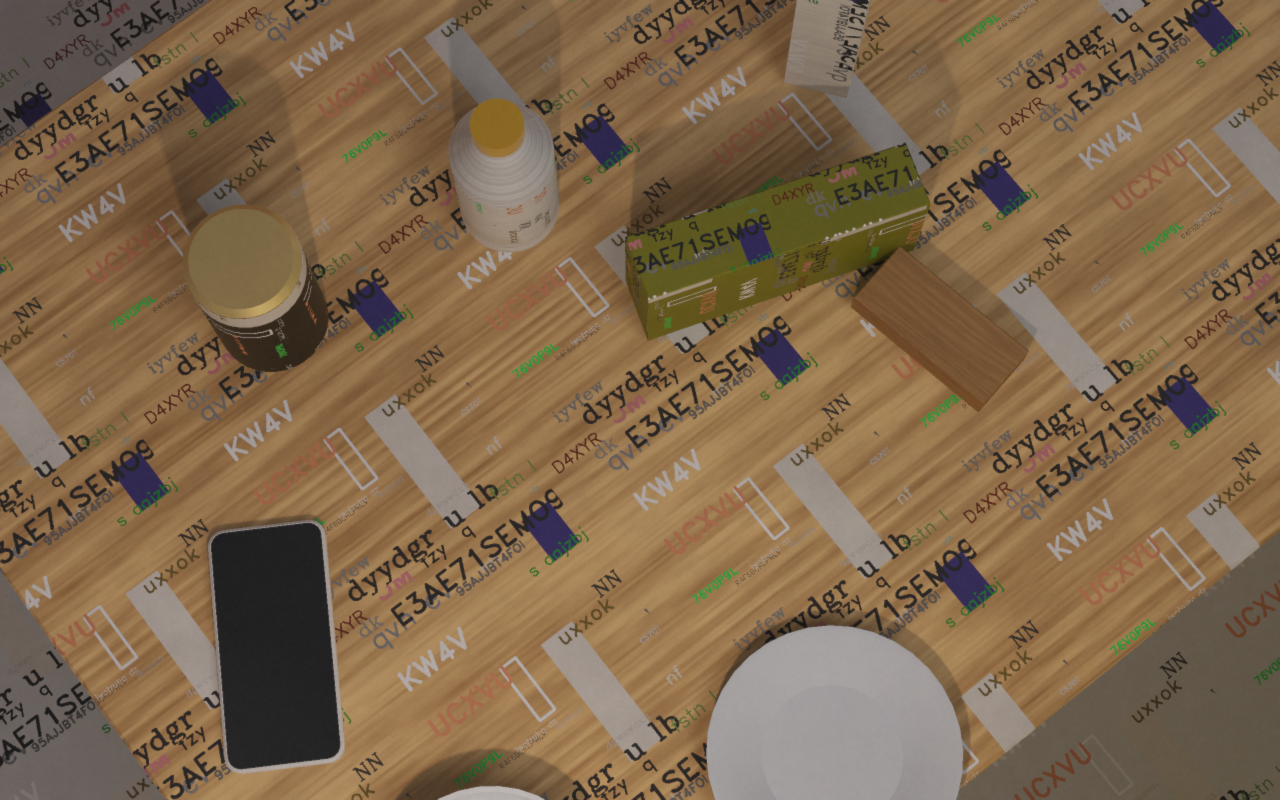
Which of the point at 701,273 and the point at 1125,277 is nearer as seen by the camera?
the point at 701,273

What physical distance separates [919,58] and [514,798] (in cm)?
51.7

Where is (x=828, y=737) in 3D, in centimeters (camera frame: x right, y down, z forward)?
(10.8, 19.3, 133.9)

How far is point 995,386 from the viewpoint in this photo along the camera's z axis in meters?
1.372

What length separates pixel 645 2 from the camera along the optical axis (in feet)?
4.776

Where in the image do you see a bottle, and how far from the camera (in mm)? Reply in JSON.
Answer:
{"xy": [505, 175], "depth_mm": 1311}

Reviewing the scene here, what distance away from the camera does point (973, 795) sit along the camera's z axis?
2.174 metres

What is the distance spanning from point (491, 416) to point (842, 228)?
9.35 inches

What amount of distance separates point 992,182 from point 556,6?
290 millimetres

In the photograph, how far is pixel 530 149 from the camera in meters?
1.311

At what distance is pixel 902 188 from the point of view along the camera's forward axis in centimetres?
133.5

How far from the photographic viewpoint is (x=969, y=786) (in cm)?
217.6

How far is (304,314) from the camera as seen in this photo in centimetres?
133.2

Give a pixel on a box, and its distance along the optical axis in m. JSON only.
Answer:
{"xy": [775, 241], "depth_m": 1.327}

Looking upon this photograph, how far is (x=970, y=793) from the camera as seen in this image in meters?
2.175

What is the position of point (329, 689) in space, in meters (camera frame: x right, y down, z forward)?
(-0.178, 0.166, 1.341)

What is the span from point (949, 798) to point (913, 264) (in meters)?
0.313

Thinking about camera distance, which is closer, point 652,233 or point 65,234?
point 652,233
